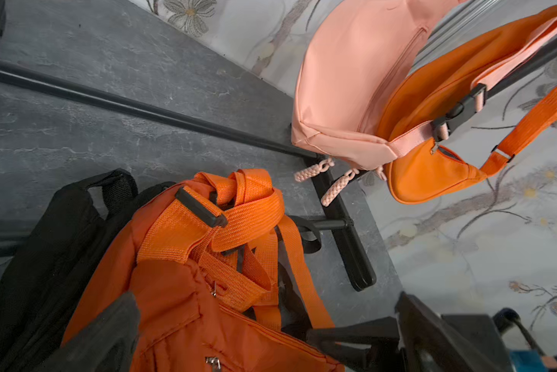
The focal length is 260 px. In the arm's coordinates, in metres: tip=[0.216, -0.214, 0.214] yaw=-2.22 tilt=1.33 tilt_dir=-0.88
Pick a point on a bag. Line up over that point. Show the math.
Bag: at (191, 255)
Where the gripper would land: (158, 344)
Gap right in the image ≈ 0.012 m
Gap up in the image ≈ 0.054 m
Image right, in the arm's axes = (cos(yaw), sin(yaw)) = (cos(-2.22), sin(-2.22)) = (-0.605, -0.797)
Image up, in the arm's axes = (-sin(yaw), cos(yaw)) = (0.797, -0.605)
Move = gap right × image right + gap up × image up = 0.012 × (-0.605, -0.797) + 0.054 × (0.797, -0.605) = (0.036, -0.042) m
Target = tip + move = (0.216, -0.214) + (0.036, -0.042) = (0.252, -0.256) m
Distance to move = √(0.036² + (-0.042)²) = 0.055 m
Lined up before moving (within 0.02 m)? 0.055 ≥ 0.02, so no
